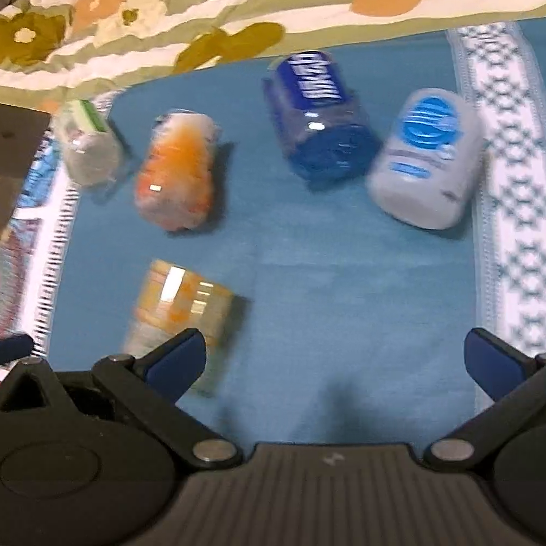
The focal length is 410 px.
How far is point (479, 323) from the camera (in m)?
0.244
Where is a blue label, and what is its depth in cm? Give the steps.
Location: (430, 125)
Edge pixels: (401, 123), (458, 123)
Size in pixels = 458 - 401 = 57 px
Actual size ≈ 3.5 cm
Depth = focal length * actual size / size in pixels = 410 * 3.5 / 57 = 25.2 cm
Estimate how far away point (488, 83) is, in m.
0.304
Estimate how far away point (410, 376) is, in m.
0.243
